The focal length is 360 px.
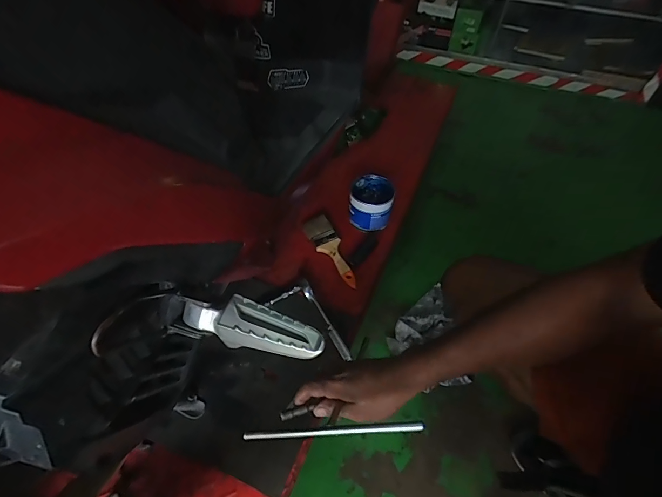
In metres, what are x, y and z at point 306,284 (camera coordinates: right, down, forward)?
(-0.048, 0.070, 0.694)

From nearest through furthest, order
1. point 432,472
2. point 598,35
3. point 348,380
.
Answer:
point 348,380 < point 432,472 < point 598,35

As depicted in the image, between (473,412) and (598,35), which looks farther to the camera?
(598,35)

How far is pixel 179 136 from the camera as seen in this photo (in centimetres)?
26.4

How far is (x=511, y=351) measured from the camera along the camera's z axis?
0.402 meters

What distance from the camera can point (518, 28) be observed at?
1.626 m

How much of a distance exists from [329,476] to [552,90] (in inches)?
65.18

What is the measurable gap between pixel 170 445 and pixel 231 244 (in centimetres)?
42.7

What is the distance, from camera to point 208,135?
0.978 ft

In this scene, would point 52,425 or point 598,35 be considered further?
point 598,35

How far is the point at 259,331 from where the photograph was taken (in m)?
0.242

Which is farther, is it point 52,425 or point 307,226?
point 307,226

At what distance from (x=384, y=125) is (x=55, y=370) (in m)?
1.053

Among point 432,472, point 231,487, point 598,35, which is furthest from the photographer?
point 598,35

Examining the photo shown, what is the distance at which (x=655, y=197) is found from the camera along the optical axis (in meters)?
1.476

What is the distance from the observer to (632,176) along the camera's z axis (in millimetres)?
1431

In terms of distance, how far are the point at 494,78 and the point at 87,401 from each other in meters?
1.804

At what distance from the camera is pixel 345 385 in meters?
0.423

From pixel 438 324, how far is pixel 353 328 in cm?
24.7

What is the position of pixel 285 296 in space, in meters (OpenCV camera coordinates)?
(-0.090, 0.094, 0.700)

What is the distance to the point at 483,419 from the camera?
2.288 feet

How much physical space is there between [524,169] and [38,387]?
1.623m

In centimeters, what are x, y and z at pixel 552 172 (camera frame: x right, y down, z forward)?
(90.6, -31.0, 145.4)
